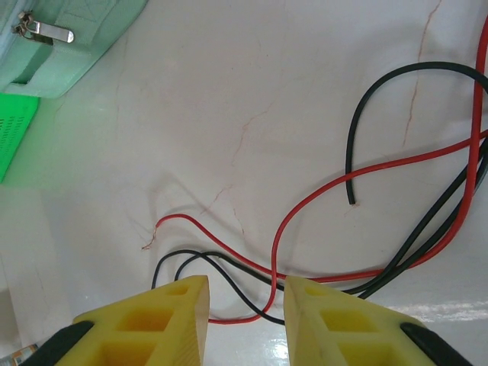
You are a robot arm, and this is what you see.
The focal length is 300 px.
1. Forward gap along the gripper's axis between gripper tips and the green basket near (17, 108)?
Roughly 32 centimeters
2. Looking at the image, how far left or right of the fingertips is the green basket near (17, 108)?
Left 30 centimeters
